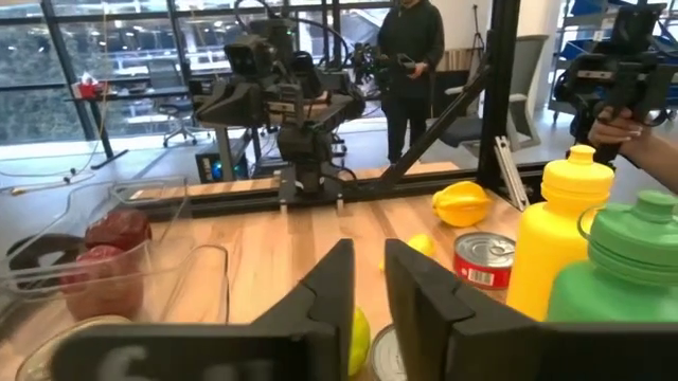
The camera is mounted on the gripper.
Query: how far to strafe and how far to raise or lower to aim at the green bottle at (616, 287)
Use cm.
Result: right: 15 cm, then down: 6 cm
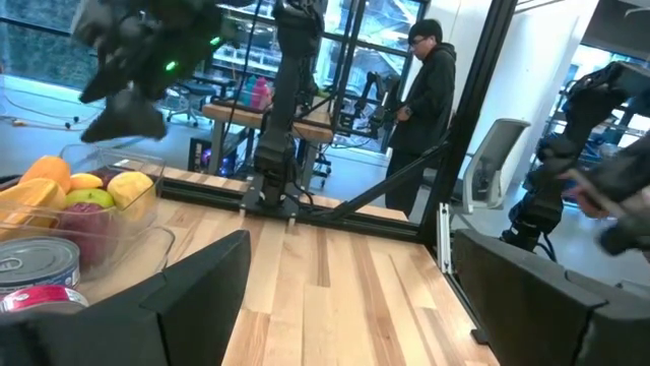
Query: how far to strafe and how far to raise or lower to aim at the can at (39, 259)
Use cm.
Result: left: 31 cm, then down: 13 cm
